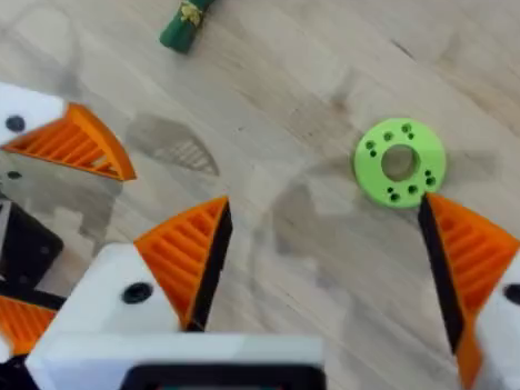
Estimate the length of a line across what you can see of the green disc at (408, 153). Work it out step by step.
Actual size ≈ 8.8 cm
Edge pixels: (368, 194), (431, 131)
Apparent size = √((431 - 368)² + (194 - 131)²) = 89 px
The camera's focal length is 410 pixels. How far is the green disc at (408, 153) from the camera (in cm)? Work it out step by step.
Distance from the camera = focal length × actual size / apparent size = 410 × 8.8 / 89 = 40.5 cm
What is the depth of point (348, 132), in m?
0.419
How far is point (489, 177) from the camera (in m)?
0.415
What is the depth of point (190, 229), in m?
0.165
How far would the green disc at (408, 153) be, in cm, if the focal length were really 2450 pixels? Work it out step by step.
Distance from the camera = focal length × actual size / apparent size = 2450 × 8.8 / 89 = 242.2 cm
